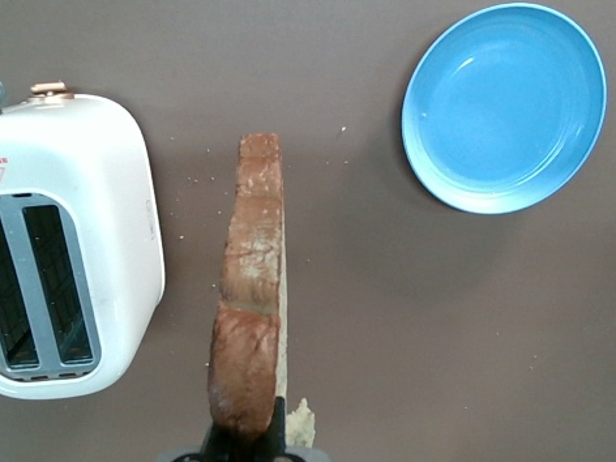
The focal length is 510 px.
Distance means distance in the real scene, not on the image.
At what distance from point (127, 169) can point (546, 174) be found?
40.9cm

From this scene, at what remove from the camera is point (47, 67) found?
0.455m

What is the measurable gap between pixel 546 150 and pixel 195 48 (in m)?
0.363

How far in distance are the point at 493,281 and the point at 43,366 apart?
46.3 centimetres

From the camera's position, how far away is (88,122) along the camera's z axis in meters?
0.369

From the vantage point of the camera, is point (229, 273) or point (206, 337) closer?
point (229, 273)

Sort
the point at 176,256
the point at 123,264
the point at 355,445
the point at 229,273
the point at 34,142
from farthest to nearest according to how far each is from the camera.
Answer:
the point at 355,445
the point at 176,256
the point at 123,264
the point at 34,142
the point at 229,273

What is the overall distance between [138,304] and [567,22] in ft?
1.487

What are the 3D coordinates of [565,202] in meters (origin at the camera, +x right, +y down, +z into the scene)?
(0.277, -0.030, 0.559)

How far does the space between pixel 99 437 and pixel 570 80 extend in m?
0.650

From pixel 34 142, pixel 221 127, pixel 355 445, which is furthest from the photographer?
pixel 355 445

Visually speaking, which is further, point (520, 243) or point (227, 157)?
point (520, 243)

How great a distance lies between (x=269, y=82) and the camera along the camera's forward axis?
19.01 inches

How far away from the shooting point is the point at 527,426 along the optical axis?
0.656 metres

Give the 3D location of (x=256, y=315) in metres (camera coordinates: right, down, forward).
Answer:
(-0.013, 0.021, 0.129)

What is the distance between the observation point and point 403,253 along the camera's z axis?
1.830 ft

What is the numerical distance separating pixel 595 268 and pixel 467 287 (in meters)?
0.149

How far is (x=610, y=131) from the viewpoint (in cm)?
53.7

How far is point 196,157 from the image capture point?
0.498 metres

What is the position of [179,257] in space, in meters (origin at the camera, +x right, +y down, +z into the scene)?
(-0.137, 0.028, 0.531)

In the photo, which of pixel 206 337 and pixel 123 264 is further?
pixel 206 337

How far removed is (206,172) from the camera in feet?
1.655

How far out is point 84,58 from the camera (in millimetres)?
456
